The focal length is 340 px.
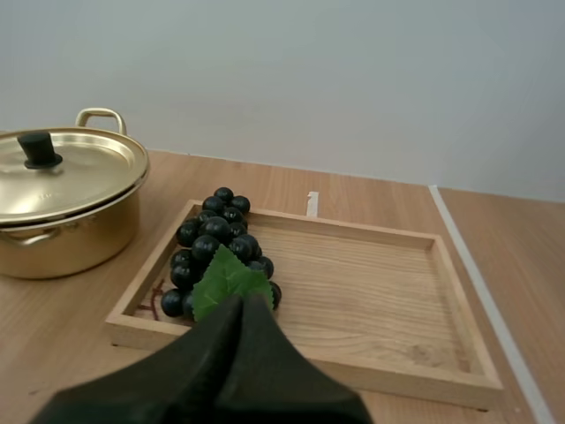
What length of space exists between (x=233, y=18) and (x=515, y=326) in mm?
422

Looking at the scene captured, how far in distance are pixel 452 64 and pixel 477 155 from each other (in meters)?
0.126

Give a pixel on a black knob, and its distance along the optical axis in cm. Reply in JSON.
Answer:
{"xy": [38, 148], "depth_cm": 27.6}

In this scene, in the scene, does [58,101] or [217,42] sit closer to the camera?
[217,42]

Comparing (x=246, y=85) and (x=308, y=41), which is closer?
(x=308, y=41)

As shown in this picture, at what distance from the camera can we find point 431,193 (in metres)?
0.461

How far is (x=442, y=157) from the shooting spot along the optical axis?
455 millimetres

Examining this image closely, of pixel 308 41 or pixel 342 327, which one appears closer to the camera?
pixel 342 327

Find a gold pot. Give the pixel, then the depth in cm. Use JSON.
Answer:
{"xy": [61, 205], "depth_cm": 25.4}

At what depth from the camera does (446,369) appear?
238 millimetres

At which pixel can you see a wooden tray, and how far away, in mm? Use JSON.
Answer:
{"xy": [371, 292], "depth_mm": 292}

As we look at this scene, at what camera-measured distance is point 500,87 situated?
1.309 feet

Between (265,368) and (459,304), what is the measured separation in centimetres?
25.2

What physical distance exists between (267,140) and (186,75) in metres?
0.133

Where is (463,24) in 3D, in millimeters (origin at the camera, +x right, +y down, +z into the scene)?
(195, -208, 369)

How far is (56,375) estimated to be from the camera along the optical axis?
22.0 cm

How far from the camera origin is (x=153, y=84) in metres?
0.448

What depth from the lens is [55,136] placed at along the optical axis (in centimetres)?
34.7

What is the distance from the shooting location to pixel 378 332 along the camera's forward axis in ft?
0.851

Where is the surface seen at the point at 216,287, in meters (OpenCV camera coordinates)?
(-0.044, 0.047, 0.221)
